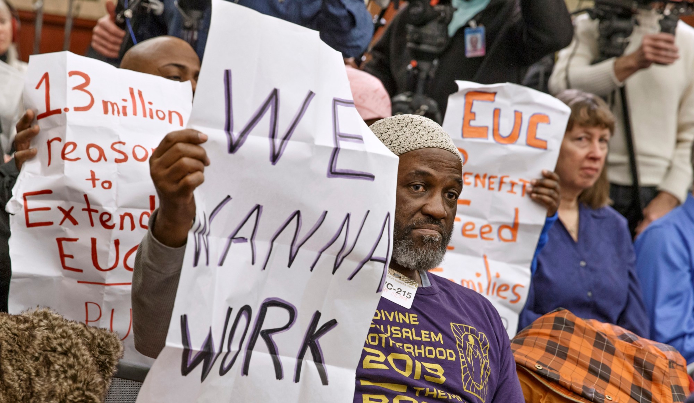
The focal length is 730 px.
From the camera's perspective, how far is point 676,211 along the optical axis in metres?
3.68

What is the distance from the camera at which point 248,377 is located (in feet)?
5.09

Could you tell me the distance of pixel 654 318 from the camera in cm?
344

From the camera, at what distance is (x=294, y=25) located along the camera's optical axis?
1591 mm

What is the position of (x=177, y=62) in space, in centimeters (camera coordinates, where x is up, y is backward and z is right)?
(53, -277, -64)

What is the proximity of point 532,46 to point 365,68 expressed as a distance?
992 mm

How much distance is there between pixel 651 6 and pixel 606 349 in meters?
2.21

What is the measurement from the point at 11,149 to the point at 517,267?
237 cm

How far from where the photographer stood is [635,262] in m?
3.57

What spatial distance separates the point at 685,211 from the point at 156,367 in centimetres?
307

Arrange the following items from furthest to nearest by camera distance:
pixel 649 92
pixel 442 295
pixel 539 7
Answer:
pixel 649 92 → pixel 539 7 → pixel 442 295

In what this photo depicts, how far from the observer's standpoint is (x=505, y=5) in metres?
3.58

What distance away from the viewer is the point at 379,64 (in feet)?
13.4

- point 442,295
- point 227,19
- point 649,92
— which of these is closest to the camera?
point 227,19

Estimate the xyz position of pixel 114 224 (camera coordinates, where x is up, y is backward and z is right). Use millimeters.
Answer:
(-71, -2268, -723)

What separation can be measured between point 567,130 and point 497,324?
1585 millimetres

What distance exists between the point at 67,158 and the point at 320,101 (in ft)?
3.34

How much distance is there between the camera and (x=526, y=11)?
3.37 meters

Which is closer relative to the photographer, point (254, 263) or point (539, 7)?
point (254, 263)

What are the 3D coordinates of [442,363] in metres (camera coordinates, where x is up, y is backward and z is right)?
(-0.42, -1.89, 0.25)

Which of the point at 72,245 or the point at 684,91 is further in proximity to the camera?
the point at 684,91

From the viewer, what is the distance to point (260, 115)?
1533 mm

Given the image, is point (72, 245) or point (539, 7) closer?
point (72, 245)
